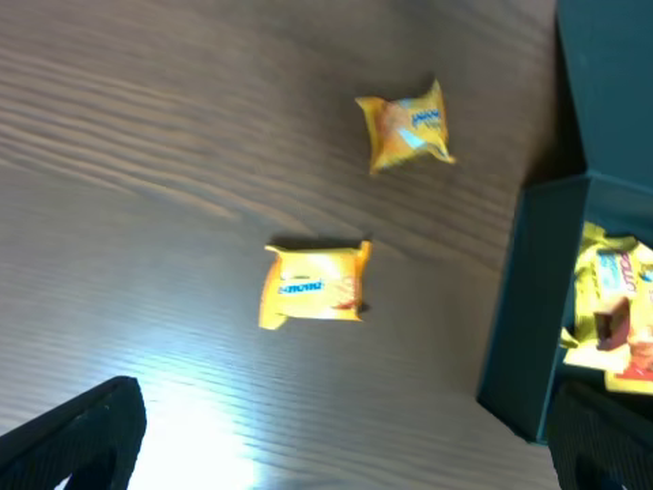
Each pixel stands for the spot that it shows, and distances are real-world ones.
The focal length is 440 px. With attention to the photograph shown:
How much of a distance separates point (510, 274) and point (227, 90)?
0.877 feet

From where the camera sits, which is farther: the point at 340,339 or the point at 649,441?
the point at 340,339

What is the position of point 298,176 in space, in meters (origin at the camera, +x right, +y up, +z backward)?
(-0.021, 0.053, -0.345)

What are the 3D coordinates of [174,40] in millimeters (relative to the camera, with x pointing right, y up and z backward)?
(-114, 154, -336)

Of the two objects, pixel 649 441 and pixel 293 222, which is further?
pixel 293 222

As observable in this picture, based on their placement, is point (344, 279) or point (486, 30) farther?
point (486, 30)

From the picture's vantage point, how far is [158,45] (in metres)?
0.334

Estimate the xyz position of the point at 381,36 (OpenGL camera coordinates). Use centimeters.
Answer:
(4.5, 16.9, -35.5)

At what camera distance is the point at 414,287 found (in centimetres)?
35.4

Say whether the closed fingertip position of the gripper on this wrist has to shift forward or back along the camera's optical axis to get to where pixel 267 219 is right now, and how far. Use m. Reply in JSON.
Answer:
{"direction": "forward", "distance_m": 0.246}

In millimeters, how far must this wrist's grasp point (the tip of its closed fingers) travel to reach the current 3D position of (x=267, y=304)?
237

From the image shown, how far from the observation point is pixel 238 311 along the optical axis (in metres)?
0.338

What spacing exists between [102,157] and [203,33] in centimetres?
12.0

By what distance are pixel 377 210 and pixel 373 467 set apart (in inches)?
8.05

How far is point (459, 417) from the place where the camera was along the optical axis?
357mm

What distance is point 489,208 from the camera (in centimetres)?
36.3

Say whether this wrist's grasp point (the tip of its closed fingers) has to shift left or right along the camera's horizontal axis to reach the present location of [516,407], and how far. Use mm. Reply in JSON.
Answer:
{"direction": "right", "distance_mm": 133}

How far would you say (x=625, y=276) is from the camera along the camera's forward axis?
1.114 feet

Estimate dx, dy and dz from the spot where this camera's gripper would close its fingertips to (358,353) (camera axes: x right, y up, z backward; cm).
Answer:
(2.3, -5.1, -25.3)

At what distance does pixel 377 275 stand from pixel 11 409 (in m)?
0.281

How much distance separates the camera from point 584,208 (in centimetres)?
28.6

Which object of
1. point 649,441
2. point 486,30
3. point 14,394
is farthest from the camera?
point 486,30

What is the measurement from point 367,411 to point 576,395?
0.284 meters

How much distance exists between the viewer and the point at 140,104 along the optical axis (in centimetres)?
33.2

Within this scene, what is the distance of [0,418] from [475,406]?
0.355 m

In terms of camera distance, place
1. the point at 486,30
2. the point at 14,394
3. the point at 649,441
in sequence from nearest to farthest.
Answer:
the point at 649,441 → the point at 14,394 → the point at 486,30

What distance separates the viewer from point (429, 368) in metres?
0.354
